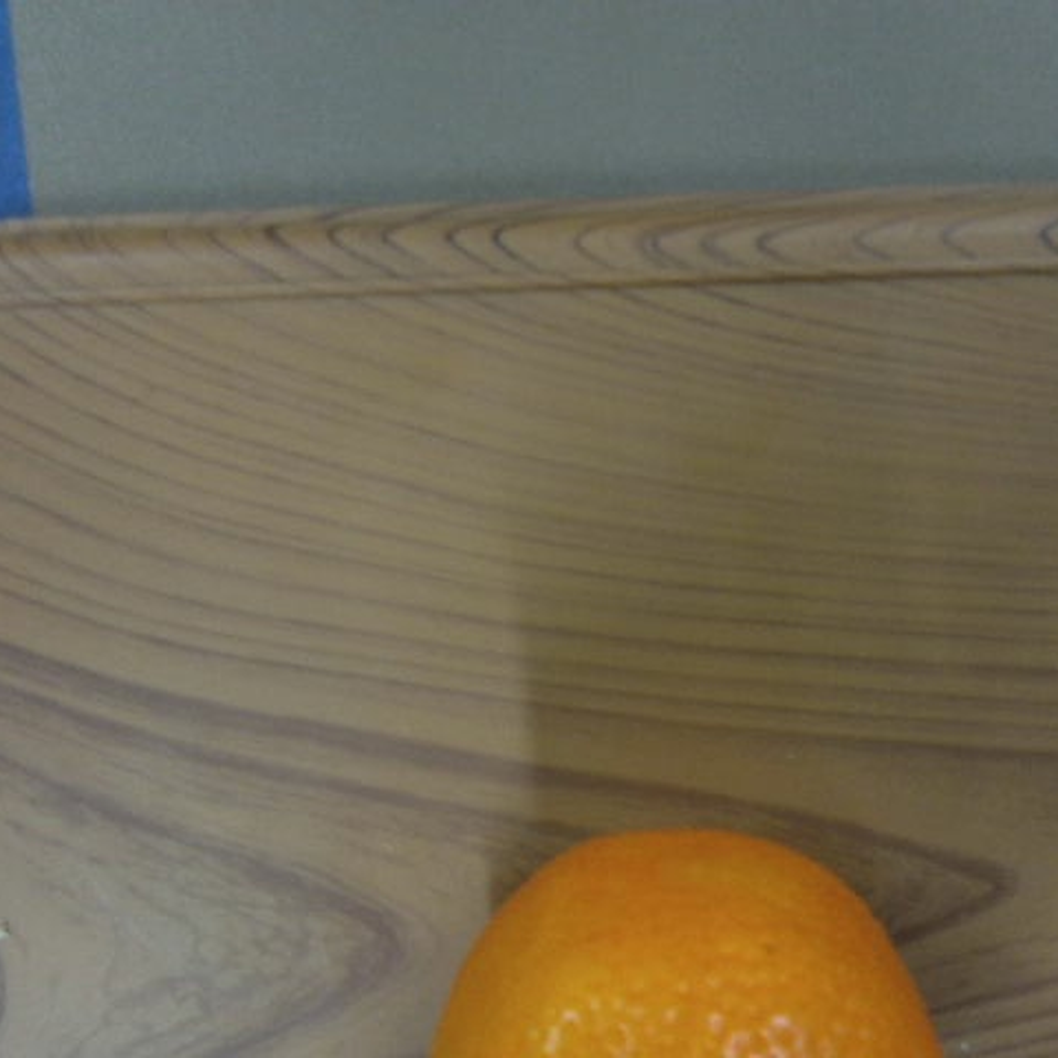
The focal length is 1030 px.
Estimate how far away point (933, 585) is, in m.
0.156
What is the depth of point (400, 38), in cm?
16.1
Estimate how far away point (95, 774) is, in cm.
16.1
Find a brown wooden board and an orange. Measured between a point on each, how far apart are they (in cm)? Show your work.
Brown wooden board: at (384, 552), depth ~ 15.7 cm
Orange: at (653, 942), depth ~ 12.1 cm
Gap across the image ~ 6.1 cm
Depth gap = 15.7 - 12.1 = 3.6 cm
Total distance = sqrt(gap across the image**2 + depth gap**2) = sqrt(6.1**2 + 3.6**2) = 7.1 cm
